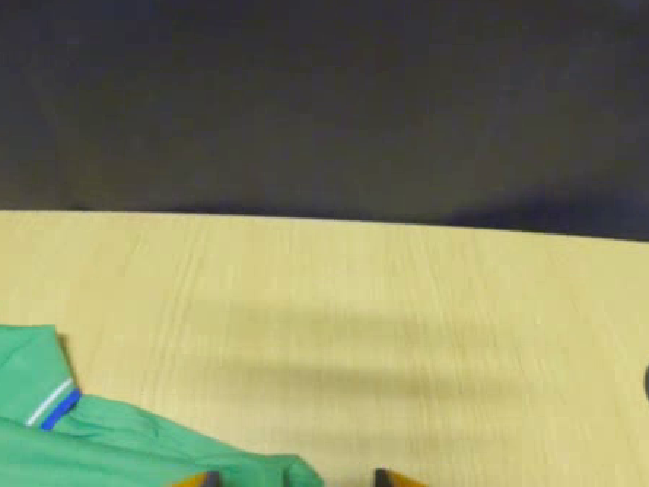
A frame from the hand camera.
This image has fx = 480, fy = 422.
Calculate the distance from the spot at x=531, y=343 to the spot at x=369, y=296. Measure in millimetres. That's roughly 95 millimeters.
What's the depth to the spot at x=59, y=423? Measure in millimetres. Around 168 millimeters.
camera to the spot at x=366, y=175 distance pls
Measure in millimetres. Estimated at 281 millimeters.
